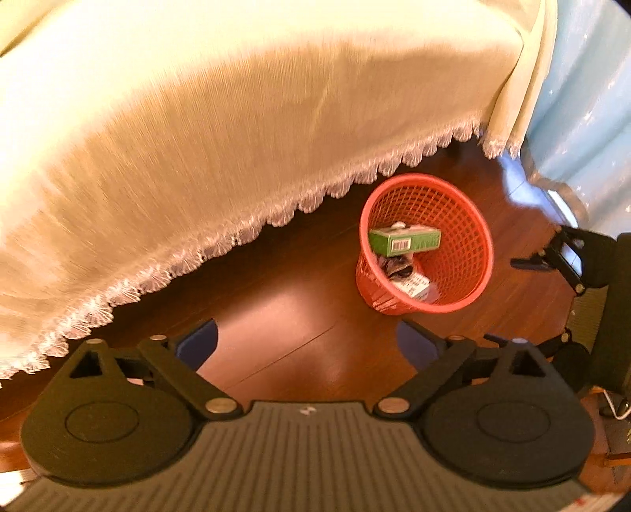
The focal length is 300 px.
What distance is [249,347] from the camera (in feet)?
1.438

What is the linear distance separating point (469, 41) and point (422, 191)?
25.2 cm

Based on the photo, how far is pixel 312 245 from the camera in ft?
1.683

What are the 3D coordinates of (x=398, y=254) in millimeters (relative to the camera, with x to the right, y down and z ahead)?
(136, 8, 421)

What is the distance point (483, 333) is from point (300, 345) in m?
0.357

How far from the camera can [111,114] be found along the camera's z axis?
17.1 centimetres

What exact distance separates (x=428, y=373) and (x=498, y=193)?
0.752 m

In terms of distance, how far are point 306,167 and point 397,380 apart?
0.370m

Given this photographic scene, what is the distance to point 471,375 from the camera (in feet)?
0.258

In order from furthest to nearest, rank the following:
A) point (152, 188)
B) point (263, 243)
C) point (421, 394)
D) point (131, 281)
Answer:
point (263, 243) > point (131, 281) > point (152, 188) > point (421, 394)

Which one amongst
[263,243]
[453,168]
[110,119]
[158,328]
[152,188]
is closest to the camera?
[110,119]

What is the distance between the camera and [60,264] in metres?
0.227

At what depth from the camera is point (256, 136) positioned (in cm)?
27.0

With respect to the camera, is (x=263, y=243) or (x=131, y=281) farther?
(x=263, y=243)

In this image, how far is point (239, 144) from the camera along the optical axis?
0.267 m

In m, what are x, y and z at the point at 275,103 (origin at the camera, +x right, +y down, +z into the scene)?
(-0.029, -0.136, 0.248)

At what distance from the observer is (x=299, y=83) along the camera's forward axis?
0.788 feet

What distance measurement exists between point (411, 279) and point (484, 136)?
0.423 meters

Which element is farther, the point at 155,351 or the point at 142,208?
the point at 142,208

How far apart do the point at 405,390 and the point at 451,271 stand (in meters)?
0.427

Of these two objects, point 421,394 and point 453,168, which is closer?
point 421,394

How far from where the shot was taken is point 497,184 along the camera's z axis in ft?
2.130

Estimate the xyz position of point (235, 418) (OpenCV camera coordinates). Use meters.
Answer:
(-0.016, 0.038, 0.057)
